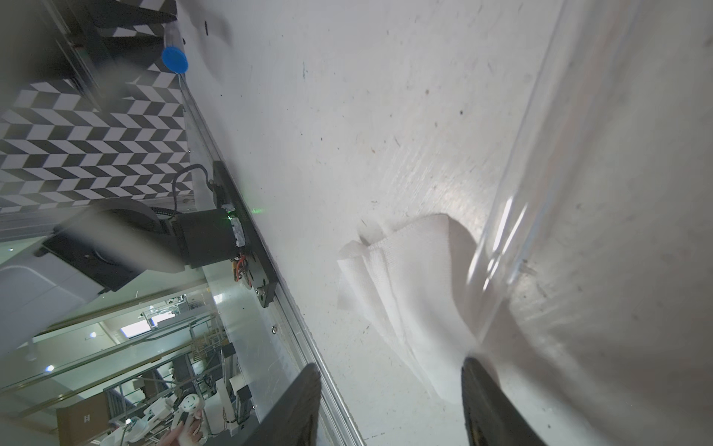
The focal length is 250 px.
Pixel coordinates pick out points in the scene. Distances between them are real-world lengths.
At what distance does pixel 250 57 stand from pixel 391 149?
176mm

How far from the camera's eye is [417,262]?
112mm

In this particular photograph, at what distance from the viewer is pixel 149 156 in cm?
53.3

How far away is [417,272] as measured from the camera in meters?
0.11

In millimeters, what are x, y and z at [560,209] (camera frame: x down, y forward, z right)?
(-4, 69, 60)

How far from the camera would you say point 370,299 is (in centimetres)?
14.2

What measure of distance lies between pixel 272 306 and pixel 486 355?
26.9 cm

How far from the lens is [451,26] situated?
0.08 m

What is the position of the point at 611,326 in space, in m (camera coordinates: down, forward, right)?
(0.027, 0.065, 0.072)

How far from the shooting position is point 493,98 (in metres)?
0.08

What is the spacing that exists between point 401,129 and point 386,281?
0.07 m

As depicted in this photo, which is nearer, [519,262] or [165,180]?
[519,262]

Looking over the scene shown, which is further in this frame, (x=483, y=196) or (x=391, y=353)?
(x=391, y=353)

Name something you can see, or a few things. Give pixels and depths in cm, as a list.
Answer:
- tissue (409, 278): 11.7 cm

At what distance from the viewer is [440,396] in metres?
0.12

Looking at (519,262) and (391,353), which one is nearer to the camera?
(519,262)

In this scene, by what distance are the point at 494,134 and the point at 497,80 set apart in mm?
15

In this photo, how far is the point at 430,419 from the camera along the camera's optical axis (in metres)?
0.13
